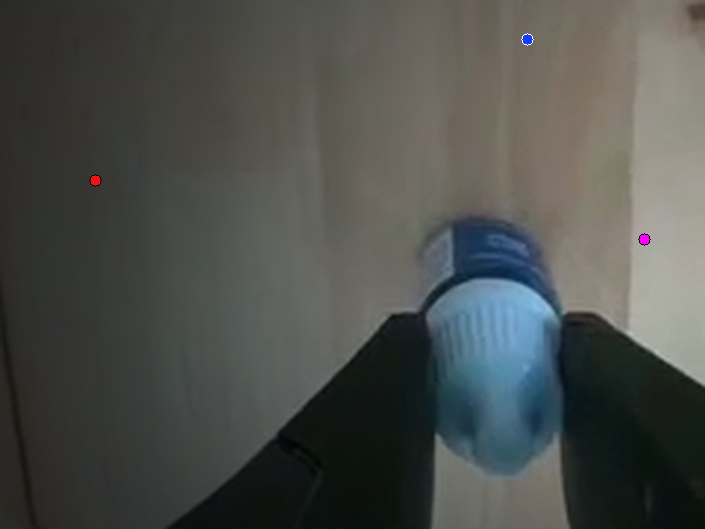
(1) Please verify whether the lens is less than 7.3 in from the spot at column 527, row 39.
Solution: yes
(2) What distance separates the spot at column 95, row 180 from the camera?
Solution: 5.5 in
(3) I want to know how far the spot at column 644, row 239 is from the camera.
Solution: 5.2 in
